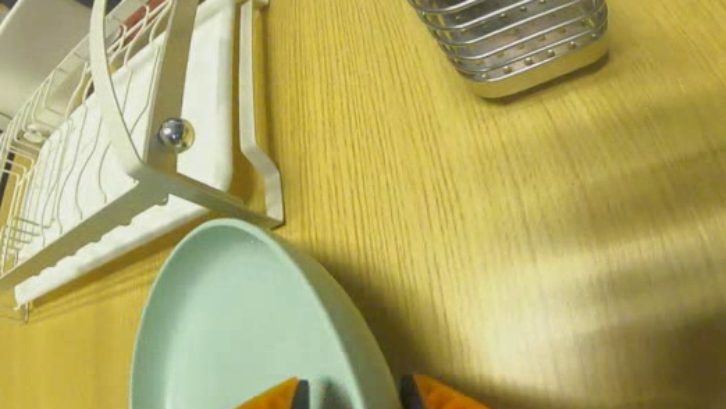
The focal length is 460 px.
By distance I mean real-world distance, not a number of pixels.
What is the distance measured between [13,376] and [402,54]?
0.57 meters

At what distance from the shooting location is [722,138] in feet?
0.45

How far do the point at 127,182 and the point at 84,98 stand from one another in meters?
0.26

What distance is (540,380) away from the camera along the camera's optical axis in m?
0.15

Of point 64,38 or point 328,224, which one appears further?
point 64,38

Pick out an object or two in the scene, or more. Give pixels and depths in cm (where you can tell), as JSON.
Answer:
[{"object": "plate", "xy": [231, 338], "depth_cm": 21.1}, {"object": "dish rack", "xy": [106, 130]}, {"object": "wooden table", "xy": [704, 213], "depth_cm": 13.5}]

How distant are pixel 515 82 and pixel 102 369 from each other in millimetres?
349

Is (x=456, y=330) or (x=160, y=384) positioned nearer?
(x=456, y=330)

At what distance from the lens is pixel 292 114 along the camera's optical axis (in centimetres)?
26.9

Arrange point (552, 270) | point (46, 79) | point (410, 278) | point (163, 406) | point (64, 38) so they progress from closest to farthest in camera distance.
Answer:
1. point (552, 270)
2. point (410, 278)
3. point (163, 406)
4. point (46, 79)
5. point (64, 38)

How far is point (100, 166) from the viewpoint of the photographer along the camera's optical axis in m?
0.35

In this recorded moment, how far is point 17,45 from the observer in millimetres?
407

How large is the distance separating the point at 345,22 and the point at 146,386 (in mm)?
285

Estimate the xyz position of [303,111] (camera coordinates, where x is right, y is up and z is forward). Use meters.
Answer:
(-0.035, 0.063, 0.264)

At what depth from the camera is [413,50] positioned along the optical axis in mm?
235

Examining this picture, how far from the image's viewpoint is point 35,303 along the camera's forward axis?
392mm

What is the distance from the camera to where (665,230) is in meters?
0.14

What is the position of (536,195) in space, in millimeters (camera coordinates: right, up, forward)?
(70, 4, 175)
